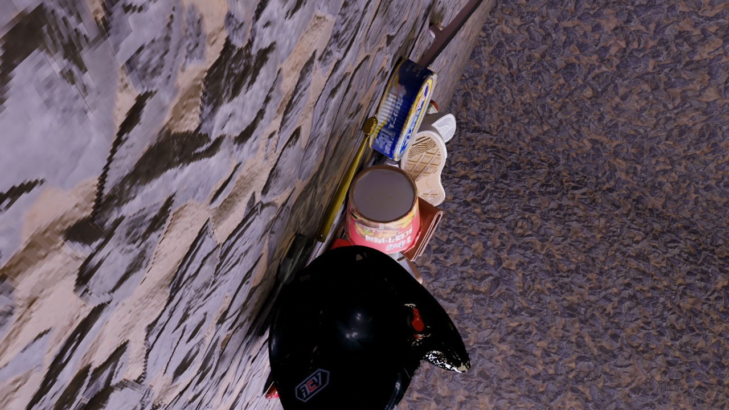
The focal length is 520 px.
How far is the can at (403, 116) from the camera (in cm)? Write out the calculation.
Edge pixels: (420, 65), (382, 153)
Real size parallel to the image plane: about 14.0 cm
Size in pixels = sqrt((420 - 382)^2 + (153 - 65)^2) = 96 px
Distance = focal length * real size / size in pixels = 520 * 14.0 / 96 = 75.8 cm
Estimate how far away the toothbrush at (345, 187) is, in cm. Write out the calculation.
Edge pixels: (373, 116), (319, 241)
Real size parallel to the image plane: about 18.6 cm
Size in pixels = sqrt((373 - 319)^2 + (241 - 116)^2) = 136 px
Distance = focal length * real size / size in pixels = 520 * 18.6 / 136 = 71.1 cm
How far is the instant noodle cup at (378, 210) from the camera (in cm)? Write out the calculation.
Edge pixels: (388, 165), (388, 254)
Real size parallel to the image plane: about 14.9 cm
Size in pixels = 254 - 165 = 89 px
Distance = focal length * real size / size in pixels = 520 * 14.9 / 89 = 87.1 cm
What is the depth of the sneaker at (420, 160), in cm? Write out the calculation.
Edge pixels: (425, 124), (422, 199)
Real size parallel to the image plane: about 13.9 cm
Size in pixels = sqrt((425 - 422)^2 + (199 - 124)^2) = 75 px
Distance = focal length * real size / size in pixels = 520 * 13.9 / 75 = 96.4 cm
